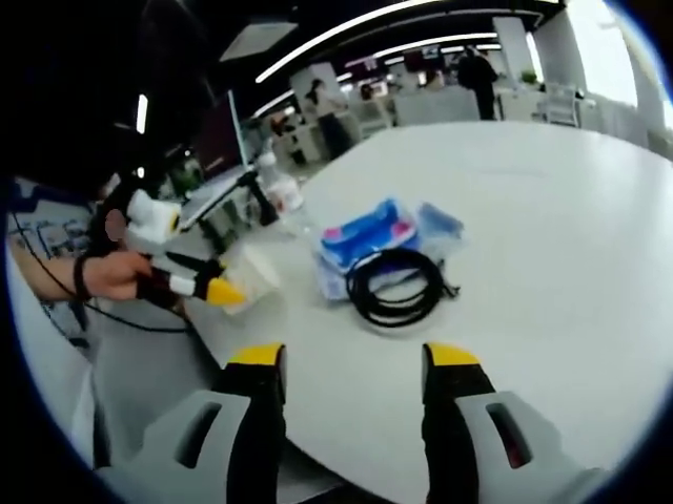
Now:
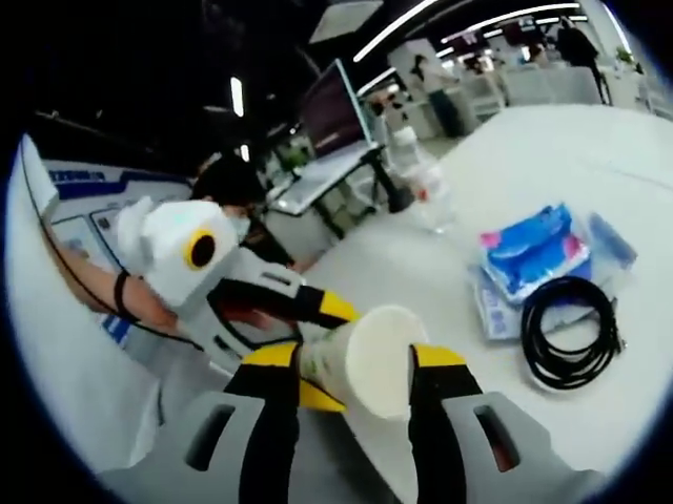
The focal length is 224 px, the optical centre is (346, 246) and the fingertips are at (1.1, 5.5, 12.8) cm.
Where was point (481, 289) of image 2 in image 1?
[319, 268]
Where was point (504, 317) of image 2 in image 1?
[339, 285]
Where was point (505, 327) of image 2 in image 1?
[339, 291]
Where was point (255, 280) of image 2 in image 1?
[165, 268]
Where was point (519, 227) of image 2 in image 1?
[358, 220]
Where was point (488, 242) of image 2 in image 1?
[331, 235]
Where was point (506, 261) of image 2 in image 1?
[338, 246]
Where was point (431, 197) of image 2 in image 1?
[287, 206]
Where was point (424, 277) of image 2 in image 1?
[282, 268]
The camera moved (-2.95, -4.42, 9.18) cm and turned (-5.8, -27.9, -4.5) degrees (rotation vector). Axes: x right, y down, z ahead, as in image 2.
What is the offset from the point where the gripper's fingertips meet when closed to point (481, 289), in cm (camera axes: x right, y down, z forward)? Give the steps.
Same point in image 1: (319, 268)
Lens distortion: too large to triangulate
Estimated depth ≈ 19.8 cm
Right of the camera ≈ 13.9 cm
Down from the camera ≈ 4.4 cm
From the fingertips = (right, down, depth) − fingertips = (13.9, 4.4, 19.8) − (1.1, 5.5, 12.8) = (12.8, -1.1, 7.0) cm
Between the fingers? no
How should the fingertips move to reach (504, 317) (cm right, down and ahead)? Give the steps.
Same point in image 1: (339, 285)
Lens distortion: too large to triangulate
Estimated depth ≈ 16.8 cm
Right of the camera ≈ 15.2 cm
Down from the camera ≈ 6.9 cm
From the fingertips = (right, down, depth) − fingertips = (15.2, 6.9, 16.8) − (1.1, 5.5, 12.8) = (14.1, 1.4, 4.0) cm
Between the fingers? no
